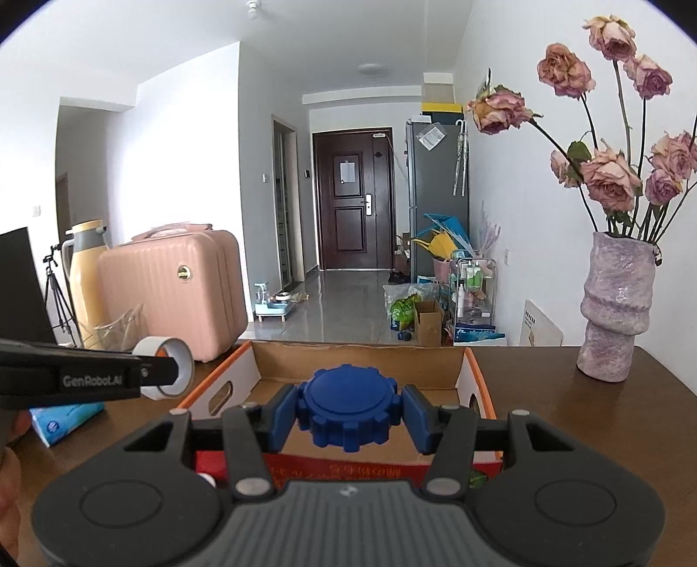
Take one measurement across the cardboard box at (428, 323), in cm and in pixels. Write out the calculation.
True span ≈ 19.6 cm
Endpoints: (414, 323), (442, 323)
Span in the image = 442 - 414 = 28 px
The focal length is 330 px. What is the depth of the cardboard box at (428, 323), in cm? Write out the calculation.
Depth = focal length · true span / span in the image = 330 · 19.6 / 28 = 231.0 cm
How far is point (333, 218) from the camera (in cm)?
470.0
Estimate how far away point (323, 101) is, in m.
3.863
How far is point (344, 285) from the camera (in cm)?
412.2
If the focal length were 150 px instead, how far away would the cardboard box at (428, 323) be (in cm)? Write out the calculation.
Depth = focal length · true span / span in the image = 150 · 19.6 / 28 = 105.0 cm
